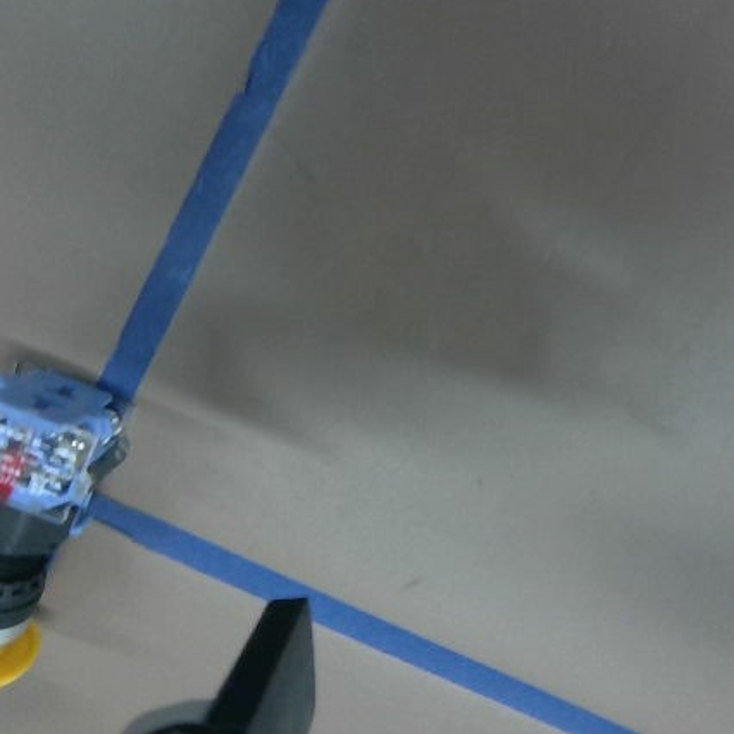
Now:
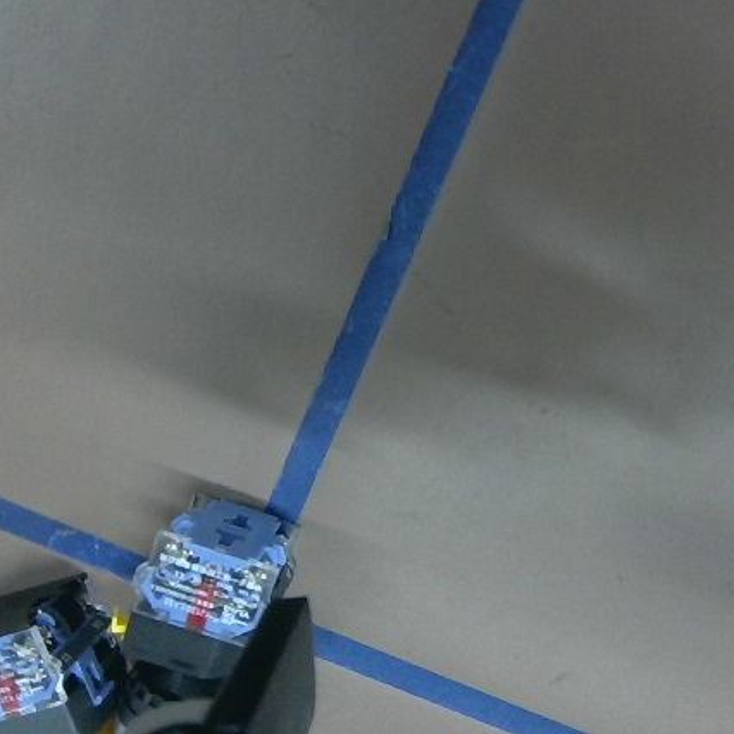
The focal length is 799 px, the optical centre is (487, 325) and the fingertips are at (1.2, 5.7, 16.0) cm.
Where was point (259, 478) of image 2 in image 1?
[92, 349]
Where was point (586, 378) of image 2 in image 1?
[455, 264]
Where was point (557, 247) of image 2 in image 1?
[430, 119]
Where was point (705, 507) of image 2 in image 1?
[572, 409]
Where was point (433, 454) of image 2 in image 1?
[286, 335]
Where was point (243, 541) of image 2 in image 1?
[62, 409]
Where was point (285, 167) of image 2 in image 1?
[133, 1]
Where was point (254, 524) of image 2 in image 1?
[79, 395]
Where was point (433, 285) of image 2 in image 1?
[294, 148]
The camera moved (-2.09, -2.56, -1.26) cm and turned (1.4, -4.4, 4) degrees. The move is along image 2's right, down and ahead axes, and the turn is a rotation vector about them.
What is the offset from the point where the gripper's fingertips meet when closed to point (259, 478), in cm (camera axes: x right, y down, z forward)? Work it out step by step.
Match in image 1: (92, 349)
Lens distortion: small
Without the rotation = (92, 349) rotated by (-1.4, 4.4, -4) degrees = (168, 392)
Parallax in x = 168 - 259 = -91 px
Pixels from centre = 168 - 487 = -319 px
Depth = (focal length × move right - pixels from centre × move ahead) / parallax = (799 × (-2.09) - (-319) × (-1.26)) / (-91) = (-1669.91 - 401.94) / (-91) = -2071.85 / (-91) = 22.8 cm
Right of the camera = (x - centre x) × depth / focal length = (259 - 487) × 22.8 / 799 = -6.5 cm
Down from the camera = (y - centre y) × depth / focal length = (478 - 325) × 22.8 / 799 = 4.4 cm
Offset = (right, down, depth) - fingertips = (-6.5, 4.4, 22.8) - (1.2, 5.7, 16.0) = (-7.7, -1.3, 6.8) cm
If I closed now, would that point be between the fingertips? no
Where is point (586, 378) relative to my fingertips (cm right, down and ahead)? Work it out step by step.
Match in image 1: (455, 264)
Lens distortion: small
Without the rotation = (455, 264) rotated by (-1.4, 4.4, -4) degrees = (513, 284)
Parallax in y = 284 - 378 = -94 px
Pixels from centre = 284 - 325 = -41 px
Depth = (focal length × move down - pixels from centre × move ahead) / parallax = (799 × (-2.56) - (-41) × (-1.26)) / (-94) = (-2045.44 - 51.66) / (-94) = -2097.1 / (-94) = 22.3 cm
Right of the camera = (x - centre x) × depth / focal length = (586 - 487) × 22.3 / 799 = 2.8 cm
Down from the camera = (y - centre y) × depth / focal length = (378 - 325) × 22.3 / 799 = 1.5 cm
Offset = (right, down, depth) - fingertips = (2.8, 1.5, 22.3) - (1.2, 5.7, 16.0) = (1.6, -4.2, 6.3) cm
If I closed now, would that point be between the fingertips? no
